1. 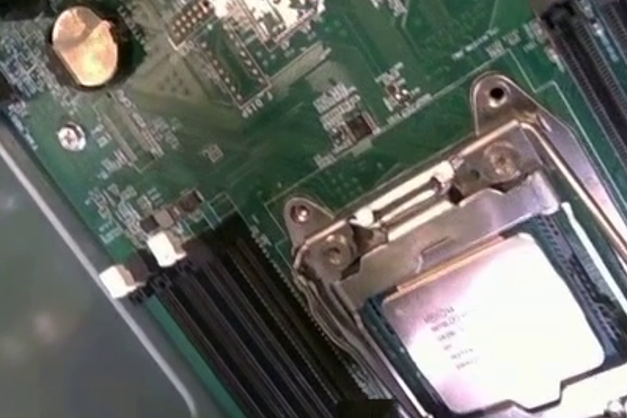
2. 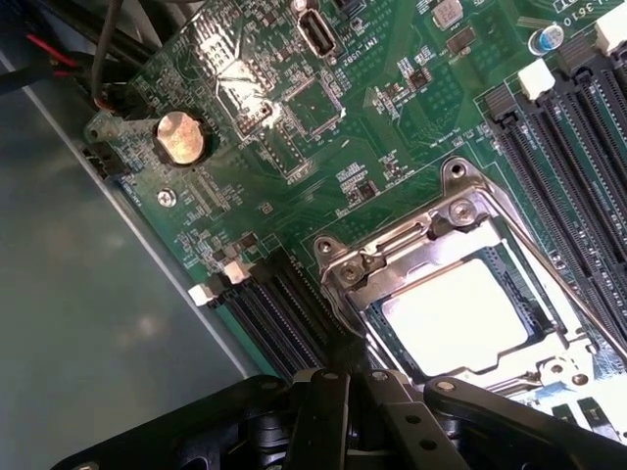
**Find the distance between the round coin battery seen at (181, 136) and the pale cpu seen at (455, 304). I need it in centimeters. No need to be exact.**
12

